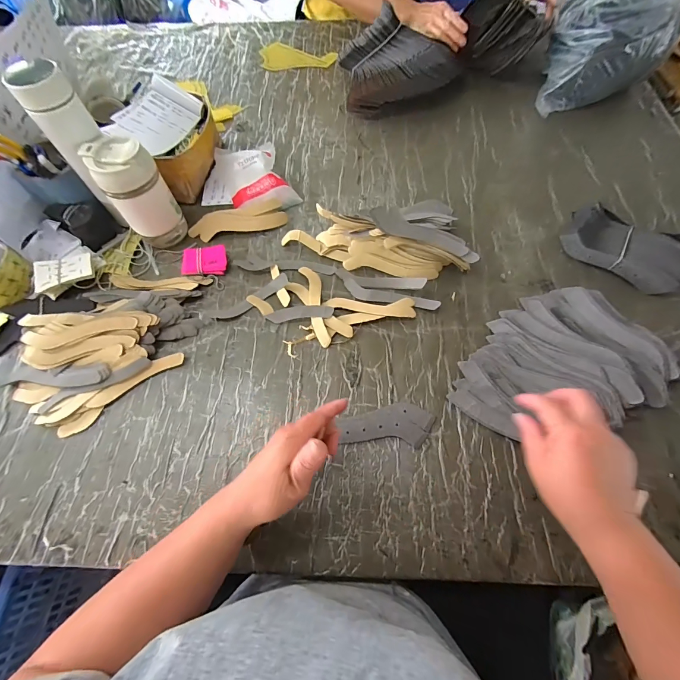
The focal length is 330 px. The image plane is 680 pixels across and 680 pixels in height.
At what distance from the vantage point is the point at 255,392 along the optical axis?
45.5cm

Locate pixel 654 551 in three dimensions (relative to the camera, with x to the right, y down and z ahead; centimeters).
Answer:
(24.5, 16.4, 25.7)

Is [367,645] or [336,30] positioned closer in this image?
[367,645]

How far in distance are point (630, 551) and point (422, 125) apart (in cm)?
77.0

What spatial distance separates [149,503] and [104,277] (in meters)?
0.371

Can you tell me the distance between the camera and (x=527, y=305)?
1.538 feet

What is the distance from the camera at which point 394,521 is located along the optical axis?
0.377 meters

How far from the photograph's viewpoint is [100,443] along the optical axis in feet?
1.407

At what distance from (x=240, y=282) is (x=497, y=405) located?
42.0 centimetres

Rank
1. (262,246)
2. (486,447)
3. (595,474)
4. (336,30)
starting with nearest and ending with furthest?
(595,474) < (486,447) < (262,246) < (336,30)

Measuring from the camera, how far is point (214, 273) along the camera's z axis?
537 mm

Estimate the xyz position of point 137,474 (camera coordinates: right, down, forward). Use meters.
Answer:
(-0.253, 0.167, 0.412)

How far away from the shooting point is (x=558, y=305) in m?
0.472

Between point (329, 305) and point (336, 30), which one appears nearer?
point (329, 305)

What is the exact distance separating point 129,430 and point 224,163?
493mm

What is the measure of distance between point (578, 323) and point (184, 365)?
55.6 cm

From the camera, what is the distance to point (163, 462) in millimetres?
417

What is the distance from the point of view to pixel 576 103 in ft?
2.233

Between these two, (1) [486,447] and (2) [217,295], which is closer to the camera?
(1) [486,447]

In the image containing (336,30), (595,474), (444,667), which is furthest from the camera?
(336,30)

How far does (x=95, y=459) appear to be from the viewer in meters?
0.420

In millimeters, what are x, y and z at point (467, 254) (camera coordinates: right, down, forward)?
(191, -127, 494)

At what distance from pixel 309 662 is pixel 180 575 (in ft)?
0.429
